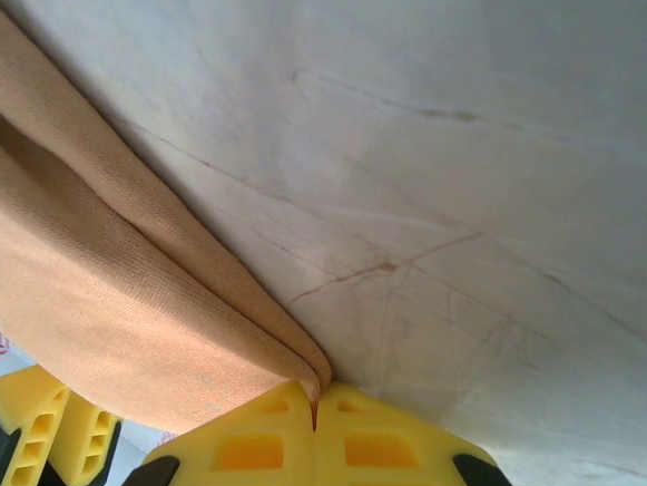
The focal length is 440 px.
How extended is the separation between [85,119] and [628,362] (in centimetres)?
7.5

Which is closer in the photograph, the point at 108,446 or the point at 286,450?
the point at 286,450

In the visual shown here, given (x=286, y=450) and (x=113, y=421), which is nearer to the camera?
(x=286, y=450)

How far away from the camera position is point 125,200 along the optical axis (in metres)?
0.065

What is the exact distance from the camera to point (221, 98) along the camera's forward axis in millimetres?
49

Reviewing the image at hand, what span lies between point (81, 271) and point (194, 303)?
0.021m

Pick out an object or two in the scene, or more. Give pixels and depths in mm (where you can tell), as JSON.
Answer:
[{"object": "tan-orange tee", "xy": [79, 287]}, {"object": "table", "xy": [457, 141], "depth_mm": 39}]

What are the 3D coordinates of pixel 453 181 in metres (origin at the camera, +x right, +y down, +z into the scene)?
(0.012, -0.006, 0.042)

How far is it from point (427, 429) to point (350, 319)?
0.021m

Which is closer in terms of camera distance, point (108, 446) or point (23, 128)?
point (23, 128)

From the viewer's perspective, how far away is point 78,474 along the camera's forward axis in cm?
22.4

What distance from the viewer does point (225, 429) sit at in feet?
0.230

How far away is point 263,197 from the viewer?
58mm

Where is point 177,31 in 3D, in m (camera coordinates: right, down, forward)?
(-0.015, -0.022, 0.045)

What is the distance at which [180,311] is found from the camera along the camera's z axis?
0.072 m

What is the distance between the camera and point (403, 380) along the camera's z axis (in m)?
0.076

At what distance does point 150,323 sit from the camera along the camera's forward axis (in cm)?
8.1

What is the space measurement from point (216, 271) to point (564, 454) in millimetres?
61
